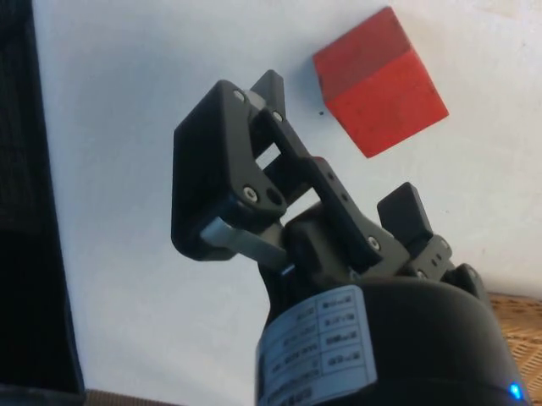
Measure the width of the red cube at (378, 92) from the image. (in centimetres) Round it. Approximately 5 cm.
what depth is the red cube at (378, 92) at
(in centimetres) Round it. The red cube at (378, 92) sits about 26 cm away.
